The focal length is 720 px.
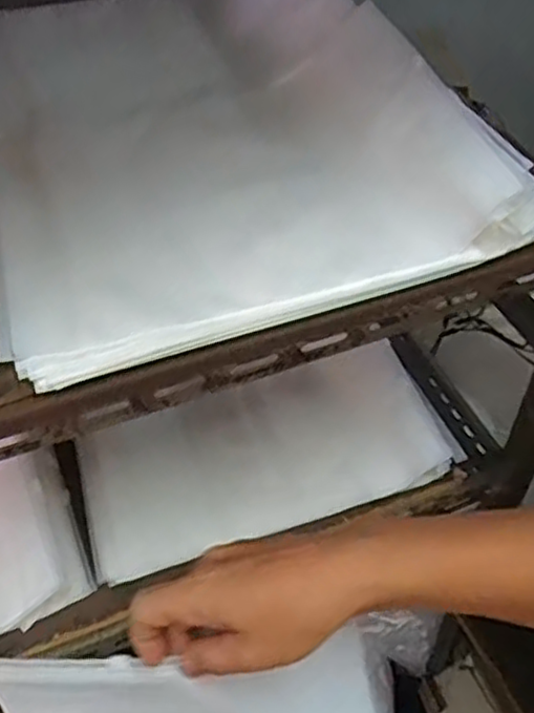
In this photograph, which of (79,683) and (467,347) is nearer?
(79,683)

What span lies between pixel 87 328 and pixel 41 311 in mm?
33

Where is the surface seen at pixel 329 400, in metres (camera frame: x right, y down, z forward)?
(0.067, 0.047, 0.768)

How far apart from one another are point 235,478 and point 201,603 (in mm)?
358

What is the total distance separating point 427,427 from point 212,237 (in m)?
0.328

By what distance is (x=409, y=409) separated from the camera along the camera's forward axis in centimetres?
72.2

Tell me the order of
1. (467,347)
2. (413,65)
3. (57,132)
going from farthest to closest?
(467,347) > (57,132) > (413,65)

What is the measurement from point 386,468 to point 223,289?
328mm

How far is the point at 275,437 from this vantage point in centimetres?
77.0

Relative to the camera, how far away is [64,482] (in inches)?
28.40

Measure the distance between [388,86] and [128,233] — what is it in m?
0.222

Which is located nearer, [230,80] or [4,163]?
[4,163]

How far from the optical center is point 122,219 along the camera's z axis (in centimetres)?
53.5

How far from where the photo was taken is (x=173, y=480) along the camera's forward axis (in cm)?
75.3

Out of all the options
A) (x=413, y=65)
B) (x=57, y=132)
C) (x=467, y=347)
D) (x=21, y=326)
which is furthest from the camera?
(x=467, y=347)

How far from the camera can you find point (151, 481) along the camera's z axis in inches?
29.52

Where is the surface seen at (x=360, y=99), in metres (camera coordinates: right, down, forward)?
(0.071, -0.195, 0.540)

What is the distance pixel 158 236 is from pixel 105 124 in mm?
169

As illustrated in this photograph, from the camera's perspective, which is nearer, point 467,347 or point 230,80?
point 230,80

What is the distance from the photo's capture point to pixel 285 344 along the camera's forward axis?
0.465m

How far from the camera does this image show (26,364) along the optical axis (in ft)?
1.400

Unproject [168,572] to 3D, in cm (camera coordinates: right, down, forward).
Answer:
(-9.4, 20.6, 69.1)

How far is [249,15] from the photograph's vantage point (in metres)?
0.686
